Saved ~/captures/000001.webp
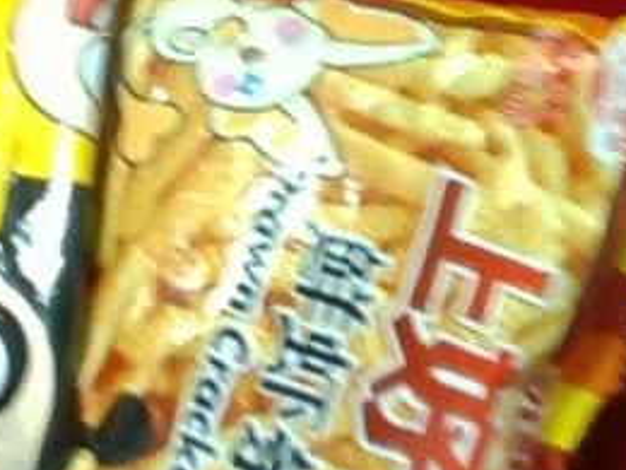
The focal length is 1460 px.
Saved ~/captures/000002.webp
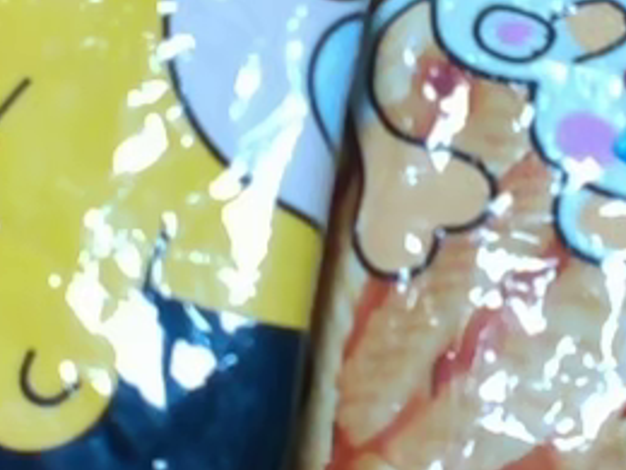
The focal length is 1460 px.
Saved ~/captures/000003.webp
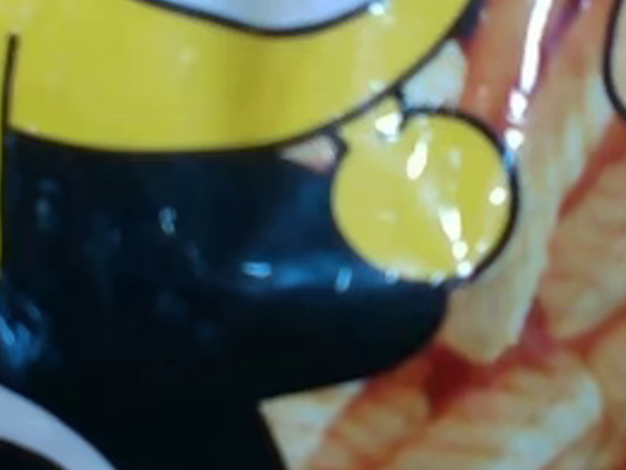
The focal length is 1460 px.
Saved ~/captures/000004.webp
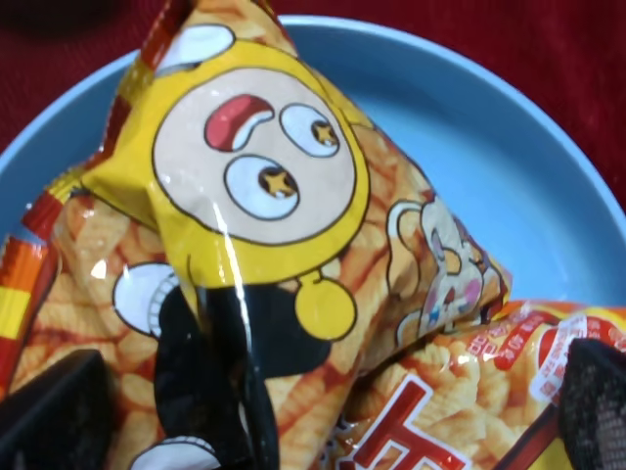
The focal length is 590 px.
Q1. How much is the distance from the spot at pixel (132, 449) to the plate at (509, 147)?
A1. Roughly 144 mm

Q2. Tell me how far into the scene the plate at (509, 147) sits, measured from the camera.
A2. Roughly 192 mm

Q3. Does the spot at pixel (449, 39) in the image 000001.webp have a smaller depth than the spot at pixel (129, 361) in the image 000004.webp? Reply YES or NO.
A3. NO

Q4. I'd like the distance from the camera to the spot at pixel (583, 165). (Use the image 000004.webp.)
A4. Roughly 176 mm

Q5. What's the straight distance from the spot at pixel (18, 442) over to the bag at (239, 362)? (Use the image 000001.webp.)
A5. Roughly 38 mm

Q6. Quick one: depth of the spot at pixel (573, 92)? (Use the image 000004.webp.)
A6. Roughly 213 mm

